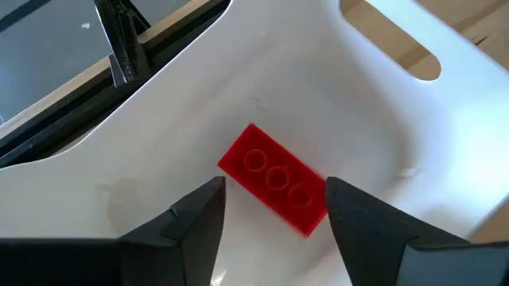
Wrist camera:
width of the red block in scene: 3 cm
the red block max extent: 6 cm
